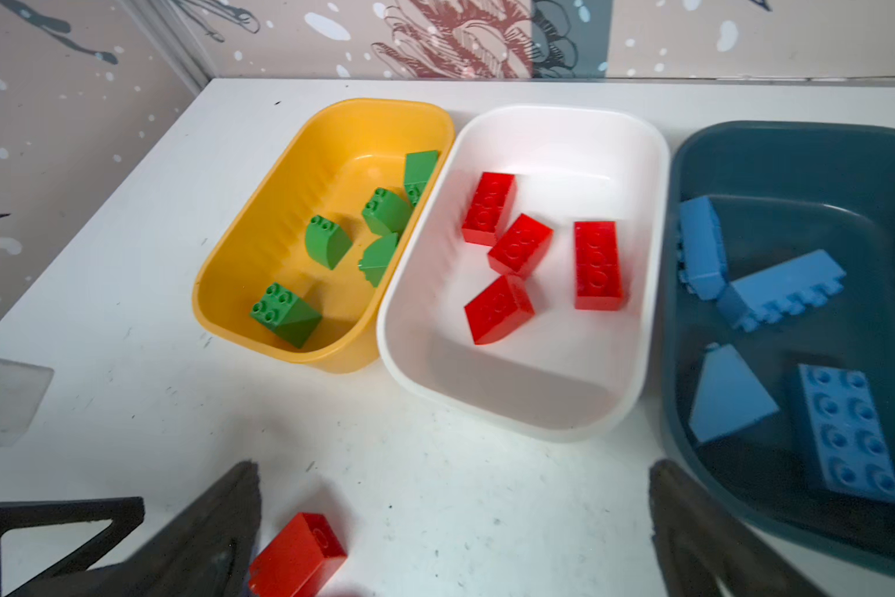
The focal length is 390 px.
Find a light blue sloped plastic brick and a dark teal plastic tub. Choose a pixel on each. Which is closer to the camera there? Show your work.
Light blue sloped plastic brick: at (733, 402), depth ≈ 22.0 cm
Dark teal plastic tub: at (865, 192), depth ≈ 27.7 cm
Comparison: 22.0 < 27.7
Closer: light blue sloped plastic brick
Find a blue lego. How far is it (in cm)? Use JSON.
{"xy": [849, 466], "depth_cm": 20.3}
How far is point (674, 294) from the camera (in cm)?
22.6
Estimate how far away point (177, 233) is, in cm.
44.7
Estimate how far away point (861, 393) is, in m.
0.221
